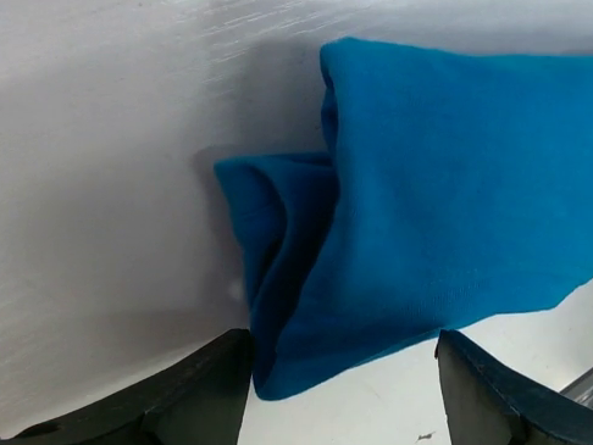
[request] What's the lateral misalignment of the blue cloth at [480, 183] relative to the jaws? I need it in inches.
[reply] 1.5 inches to the right.
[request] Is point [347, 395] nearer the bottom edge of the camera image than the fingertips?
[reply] Yes.
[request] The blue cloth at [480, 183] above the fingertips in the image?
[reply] Yes.
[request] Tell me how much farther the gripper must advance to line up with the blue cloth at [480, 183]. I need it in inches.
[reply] 0.7 inches.
